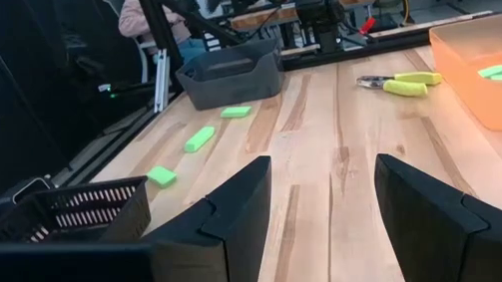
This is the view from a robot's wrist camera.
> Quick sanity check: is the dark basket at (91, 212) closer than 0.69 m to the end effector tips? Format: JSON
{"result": true}
